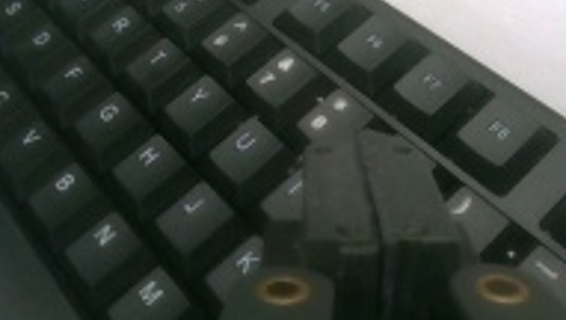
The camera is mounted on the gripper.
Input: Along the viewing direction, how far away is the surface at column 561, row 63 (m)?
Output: about 0.170 m
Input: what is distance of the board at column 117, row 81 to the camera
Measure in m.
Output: about 0.173 m
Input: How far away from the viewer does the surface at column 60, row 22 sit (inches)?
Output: about 7.4 in
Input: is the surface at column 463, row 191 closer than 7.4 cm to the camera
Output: no
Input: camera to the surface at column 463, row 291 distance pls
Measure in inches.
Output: about 2.7 in
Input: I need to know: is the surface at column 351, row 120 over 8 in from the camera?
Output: no
